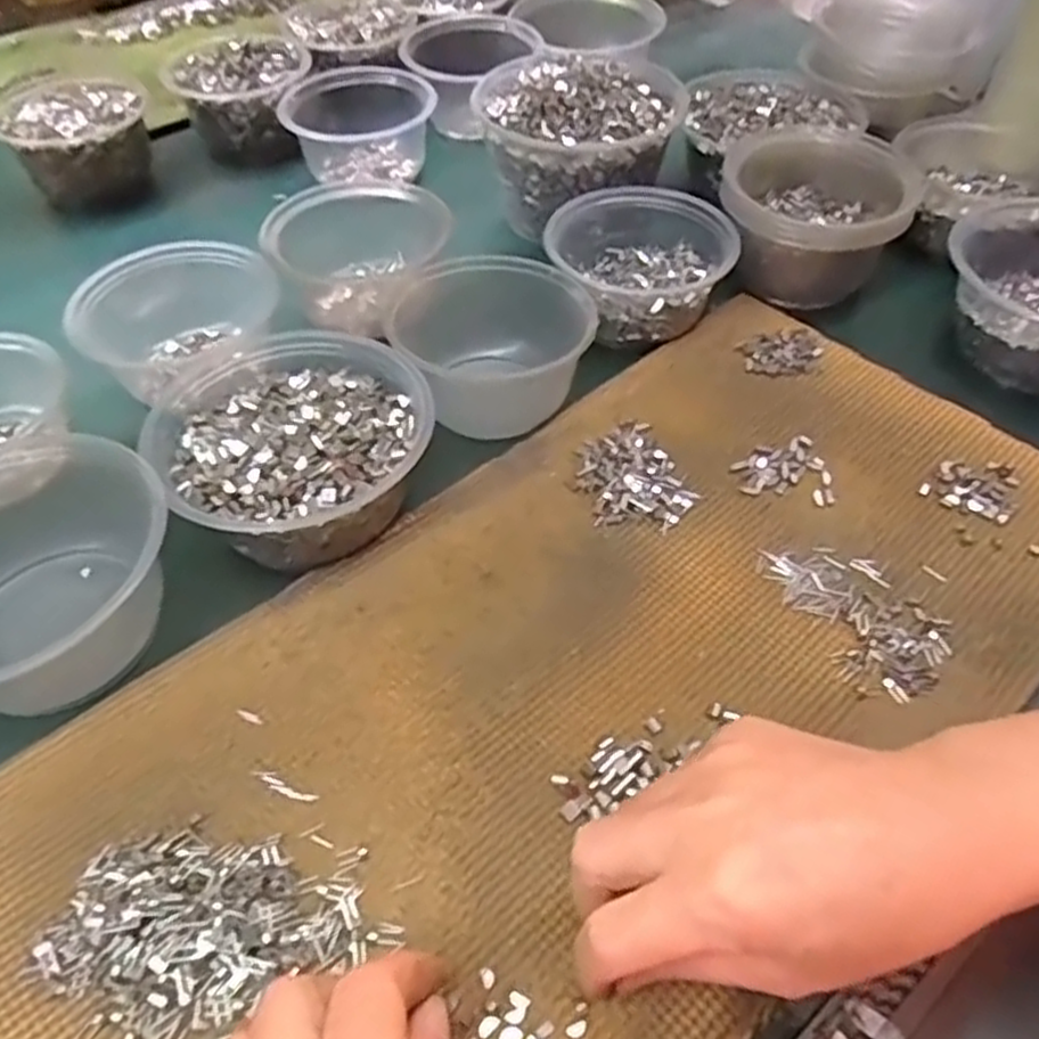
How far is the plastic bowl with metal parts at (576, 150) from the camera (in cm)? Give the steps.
Edge pixels: (471, 102), (688, 102)
Real span ≈ 15.5 cm
Apparent span = 688 − 471 = 217 px
Focal length ≈ 840 px
Distance = focal length × real span / apparent span = 840 × 15.5 / 217 = 60.0 cm
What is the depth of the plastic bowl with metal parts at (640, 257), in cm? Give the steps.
Edge pixels: (542, 244), (740, 244)
Real span ≈ 12.4 cm
Apparent span = 740 − 542 = 198 px
Distance = focal length × real span / apparent span = 840 × 12.4 / 198 = 52.6 cm
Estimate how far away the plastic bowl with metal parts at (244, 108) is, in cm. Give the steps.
Edge pixels: (162, 70), (310, 70)
Real span ≈ 12.2 cm
Apparent span = 310 − 162 = 148 px
Distance = focal length × real span / apparent span = 840 × 12.2 / 148 = 69.2 cm
